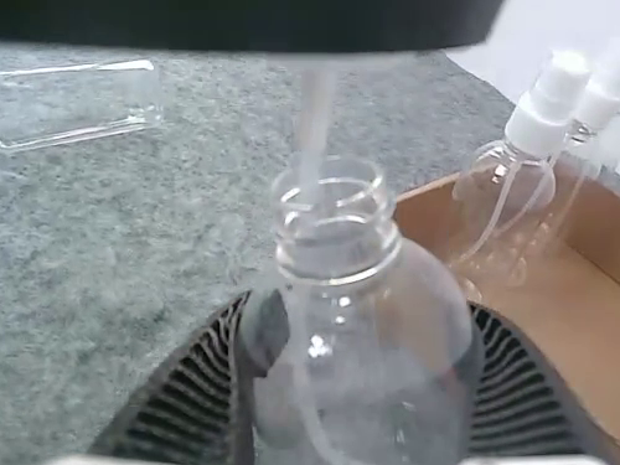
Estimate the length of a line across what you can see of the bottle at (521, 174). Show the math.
Real span ≈ 4.2 cm
Endpoints: (472, 157), (554, 186)
Span in the image = √((554 - 472)² + (186 - 157)²) = 87 px
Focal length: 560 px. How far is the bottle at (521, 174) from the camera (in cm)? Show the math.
Distance = focal length · real span / span in the image = 560 · 4.2 / 87 = 27.0 cm
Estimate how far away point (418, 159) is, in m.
0.44
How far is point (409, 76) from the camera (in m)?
0.55
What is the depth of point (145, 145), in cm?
34.7
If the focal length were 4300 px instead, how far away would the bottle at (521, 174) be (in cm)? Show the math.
Distance = focal length · real span / span in the image = 4300 · 4.2 / 87 = 207.6 cm
